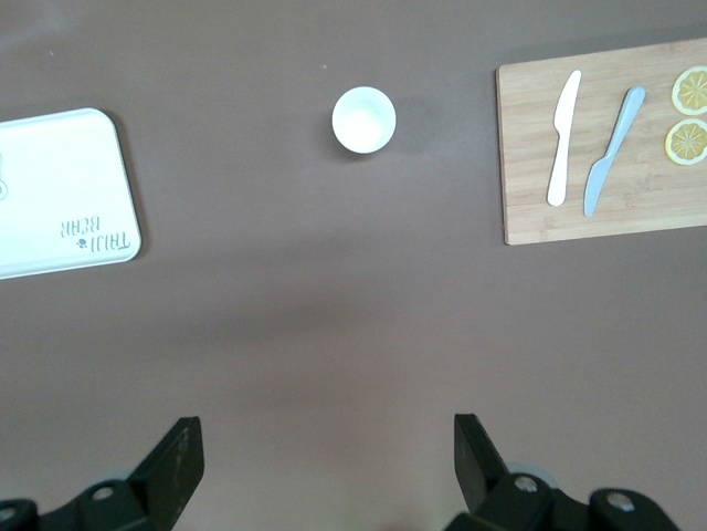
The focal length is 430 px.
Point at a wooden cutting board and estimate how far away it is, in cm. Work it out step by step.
Pixel: (649, 194)
Endpoints: (597, 53), (615, 234)
Size in pixels = √((615 − 597)² + (234 − 53)²) = 182 px
Physical size ≈ 23.8 cm
Distance from the camera = focal length × physical size ÷ size in pixels = 430 × 23.8 ÷ 182 = 56.2 cm
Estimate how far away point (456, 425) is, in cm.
14.4
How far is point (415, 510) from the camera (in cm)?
69.6
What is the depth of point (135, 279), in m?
0.649
